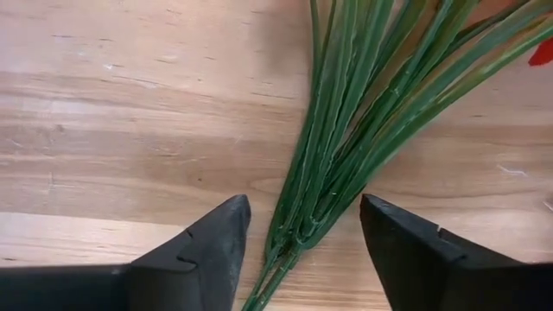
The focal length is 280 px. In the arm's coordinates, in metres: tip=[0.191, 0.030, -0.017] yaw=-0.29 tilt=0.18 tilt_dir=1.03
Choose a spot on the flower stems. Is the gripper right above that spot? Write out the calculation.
Flower stems: at (346, 164)
Going straight down, the gripper lands at: (309, 203)
Error right in the image ≈ 0.012 m
Error up in the image ≈ 0.017 m
Image right, in the arm's axes = (cos(yaw), sin(yaw)) = (cos(-0.29), sin(-0.29)) = (0.958, -0.286)
Image up, in the arm's axes = (-sin(yaw), cos(yaw)) = (0.286, 0.958)
Move = error right × image right + error up × image up = 0.012 × (0.958, -0.286) + 0.017 × (0.286, 0.958) = (0.016, 0.013) m
Target = tip + move = (0.191, 0.030) + (0.016, 0.013) = (0.207, 0.043) m
Length of the move = √(0.016² + 0.013²) = 0.021 m
Lined up (within 0.02 m)? 0.021 ≥ 0.02, so no
